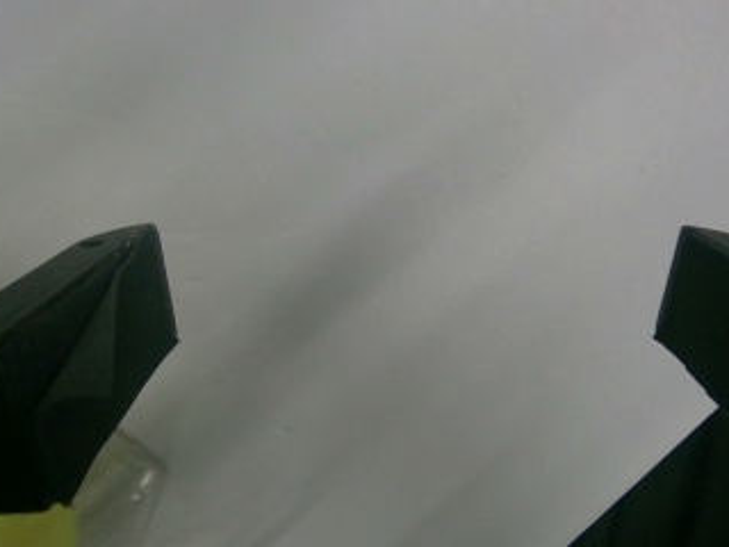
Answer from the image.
Give me the range from the camera to the surface at (12, 429). Don't use digits.
six centimetres
I'd like to know how much farther the surface at (575, 459) is than the surface at (415, 167) from where the camera is. Don't use digits.
three centimetres
Tell me the distance between the camera and the surface at (602, 85). Don't use digits.
sixteen centimetres
From where this photo was taken, how far away is the surface at (165, 520)? Don't use digits.
sixteen centimetres
